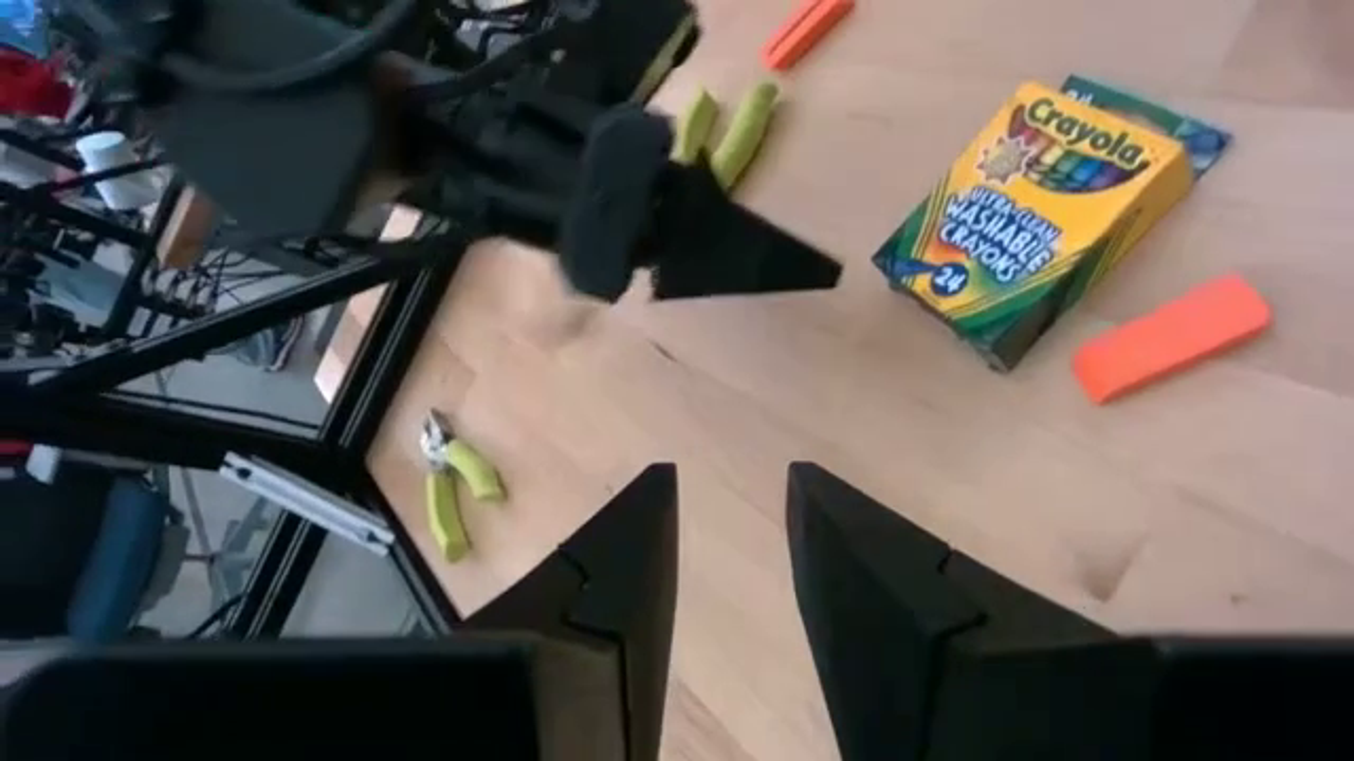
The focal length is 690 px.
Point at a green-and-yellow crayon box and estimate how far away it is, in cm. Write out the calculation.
Location: (1058, 193)
Edges: (940, 318), (1140, 100)
Span in pixels = √((1140 − 940)² + (318 − 100)²) = 296 px
Physical span ≈ 11.8 cm
Depth = focal length × physical span / span in pixels = 690 × 11.8 / 296 = 27.5 cm
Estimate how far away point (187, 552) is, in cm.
259.0
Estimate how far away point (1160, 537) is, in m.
0.232
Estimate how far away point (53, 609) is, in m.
2.136
